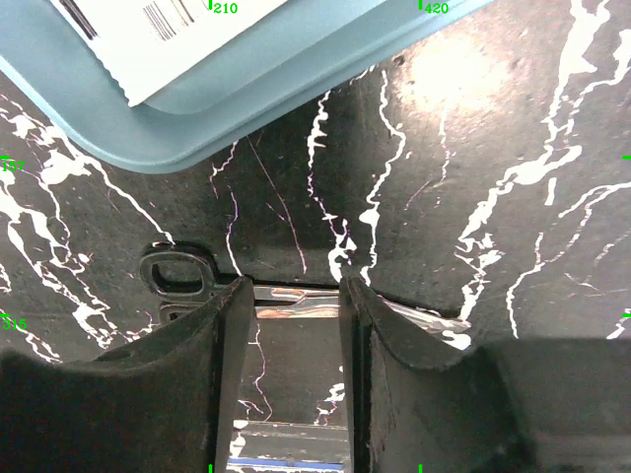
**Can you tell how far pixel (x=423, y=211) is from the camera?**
14.2 centimetres

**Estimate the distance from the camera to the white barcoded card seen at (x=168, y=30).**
10.0 centimetres

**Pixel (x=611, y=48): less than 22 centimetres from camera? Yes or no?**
Yes

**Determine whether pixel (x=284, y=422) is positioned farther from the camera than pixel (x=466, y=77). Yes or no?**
Yes

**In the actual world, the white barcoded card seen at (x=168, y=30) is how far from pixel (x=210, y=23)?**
1.2 centimetres

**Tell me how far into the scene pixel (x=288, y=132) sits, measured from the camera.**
12.4 centimetres

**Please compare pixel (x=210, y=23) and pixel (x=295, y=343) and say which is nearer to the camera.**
Pixel (x=210, y=23)

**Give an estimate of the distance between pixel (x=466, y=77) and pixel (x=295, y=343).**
14.3 centimetres

